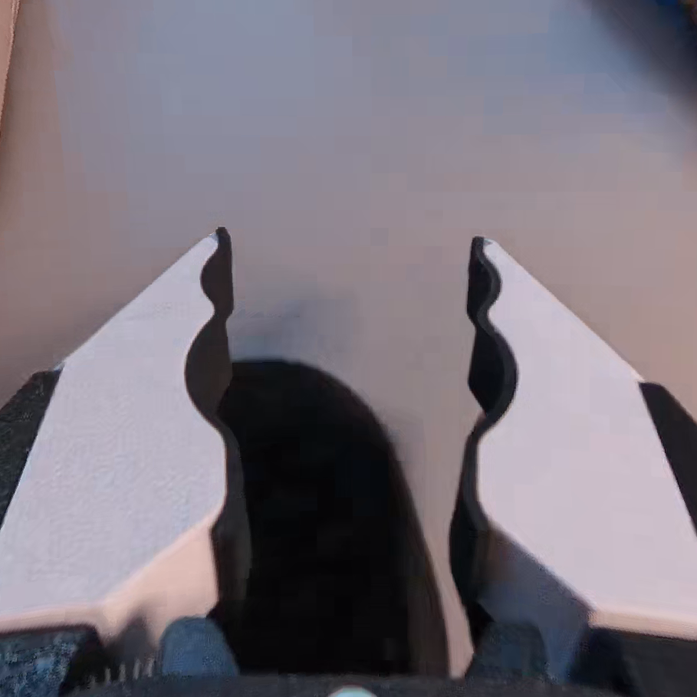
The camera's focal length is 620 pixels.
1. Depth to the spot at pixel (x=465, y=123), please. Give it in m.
0.211m
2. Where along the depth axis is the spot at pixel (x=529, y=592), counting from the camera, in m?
0.071m
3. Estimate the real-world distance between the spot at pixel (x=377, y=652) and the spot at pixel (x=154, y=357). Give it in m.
0.100m
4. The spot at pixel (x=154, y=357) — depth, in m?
0.096m
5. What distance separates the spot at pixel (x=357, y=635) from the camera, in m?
0.157m
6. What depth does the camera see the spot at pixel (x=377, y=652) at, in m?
0.156m
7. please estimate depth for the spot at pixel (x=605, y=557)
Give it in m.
0.069m
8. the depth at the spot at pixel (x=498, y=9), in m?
0.221m
